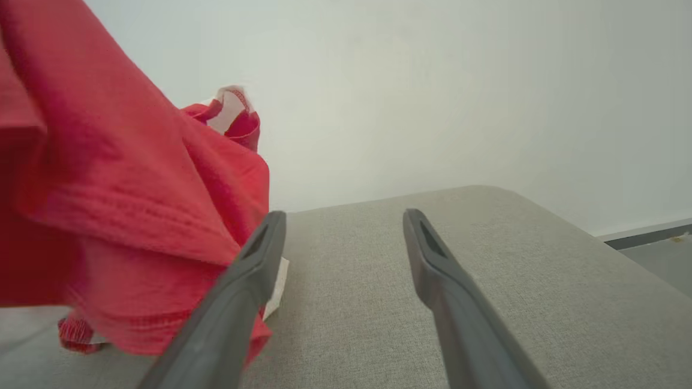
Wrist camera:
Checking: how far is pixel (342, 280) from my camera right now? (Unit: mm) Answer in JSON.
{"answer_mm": 328}

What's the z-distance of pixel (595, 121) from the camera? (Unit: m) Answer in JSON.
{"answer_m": 0.675}

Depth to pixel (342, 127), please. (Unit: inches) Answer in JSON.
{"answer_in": 26.1}

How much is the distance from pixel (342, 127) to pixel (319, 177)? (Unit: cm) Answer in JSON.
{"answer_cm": 12.7}

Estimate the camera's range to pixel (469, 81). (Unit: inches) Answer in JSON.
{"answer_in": 25.3}

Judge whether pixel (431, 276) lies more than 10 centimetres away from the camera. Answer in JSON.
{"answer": false}

